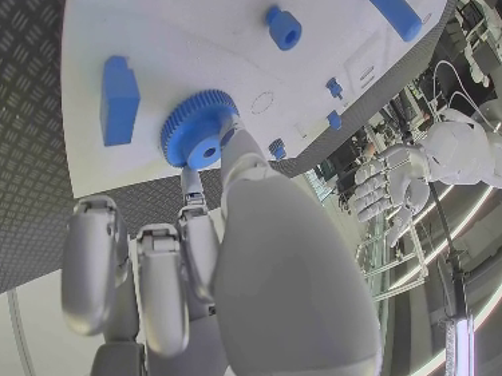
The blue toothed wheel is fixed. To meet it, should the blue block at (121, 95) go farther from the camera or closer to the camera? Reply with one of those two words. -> farther
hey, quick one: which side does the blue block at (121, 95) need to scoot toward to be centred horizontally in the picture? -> right
